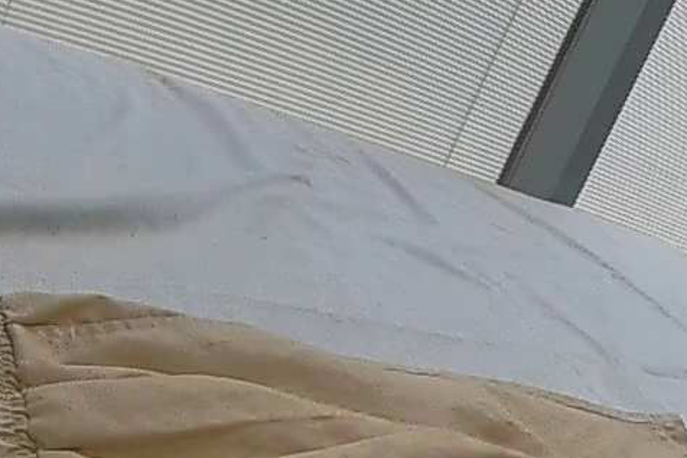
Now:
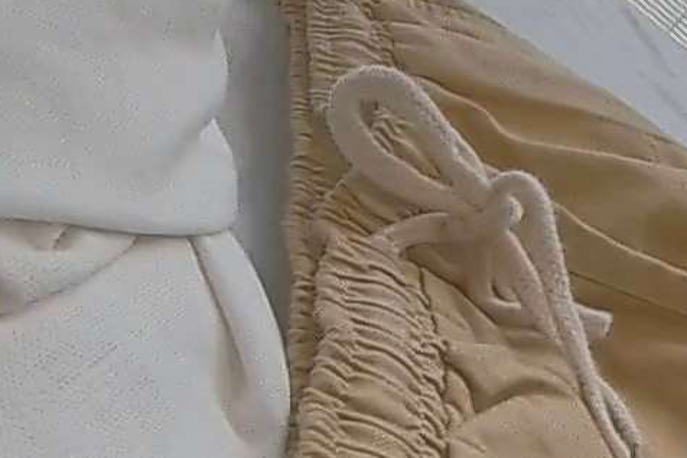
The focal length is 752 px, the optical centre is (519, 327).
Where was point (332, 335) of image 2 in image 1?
out of view
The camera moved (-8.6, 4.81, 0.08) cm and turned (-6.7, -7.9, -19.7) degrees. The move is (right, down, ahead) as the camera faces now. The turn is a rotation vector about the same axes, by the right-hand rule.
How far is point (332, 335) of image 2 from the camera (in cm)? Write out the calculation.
Match in image 1: out of view, so can't triangulate
Depth ≈ 13.4 cm
